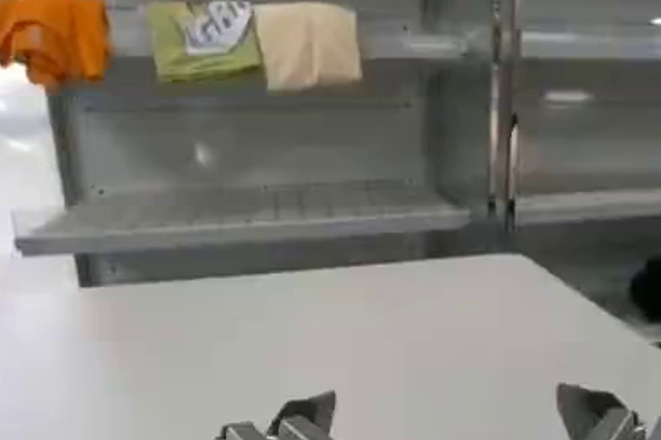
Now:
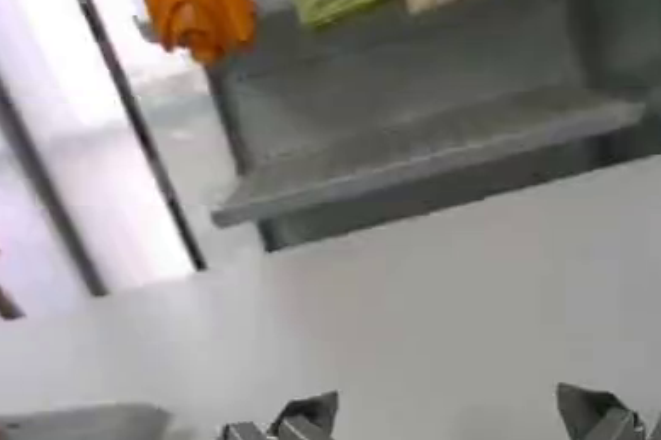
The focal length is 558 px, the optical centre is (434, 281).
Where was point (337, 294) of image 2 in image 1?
[117, 339]
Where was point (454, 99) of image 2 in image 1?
[305, 173]
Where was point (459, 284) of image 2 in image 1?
[239, 344]
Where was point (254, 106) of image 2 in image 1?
[94, 138]
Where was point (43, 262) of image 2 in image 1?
out of view
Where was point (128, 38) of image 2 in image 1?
out of view
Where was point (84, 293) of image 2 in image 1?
out of view
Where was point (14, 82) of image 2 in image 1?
out of view
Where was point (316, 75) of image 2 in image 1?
[169, 123]
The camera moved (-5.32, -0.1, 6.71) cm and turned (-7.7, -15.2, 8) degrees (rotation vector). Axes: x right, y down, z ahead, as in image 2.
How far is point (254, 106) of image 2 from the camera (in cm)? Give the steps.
In image 1: (94, 138)
Lens distortion: small
Corrected for the turn = (94, 138) rotated by (7.7, 15.2, -8) degrees = (245, 113)
Disparity in x = 245 - 254 = -9 px, too small to triangulate
Depth by eye: about 138.5 cm
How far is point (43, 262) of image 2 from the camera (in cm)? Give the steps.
In image 1: out of view, so can't triangulate
Depth by eye: about 174.3 cm
